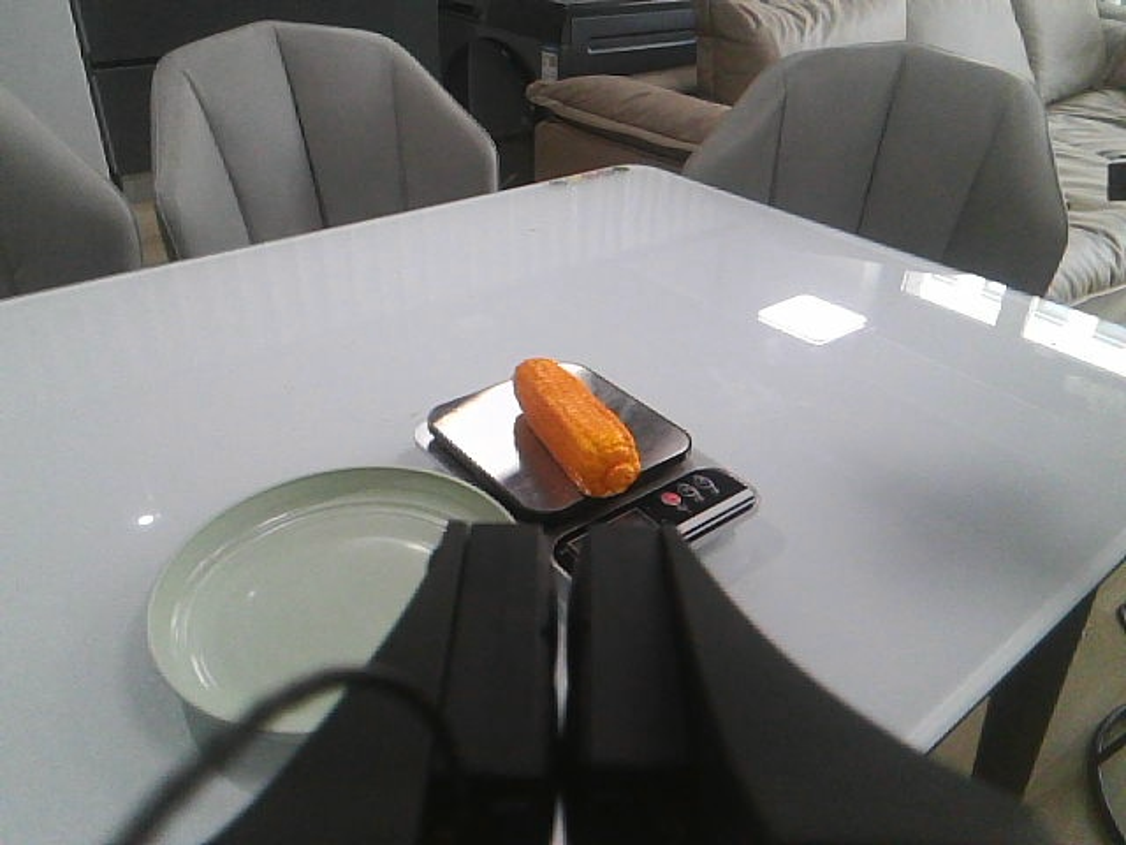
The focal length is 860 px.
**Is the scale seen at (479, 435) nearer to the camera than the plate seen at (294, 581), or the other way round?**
The plate.

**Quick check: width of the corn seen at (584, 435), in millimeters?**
Just about 43 mm.

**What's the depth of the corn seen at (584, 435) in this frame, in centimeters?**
Approximately 50.5 cm.

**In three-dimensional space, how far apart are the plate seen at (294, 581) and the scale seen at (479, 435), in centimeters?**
About 14.6 cm.

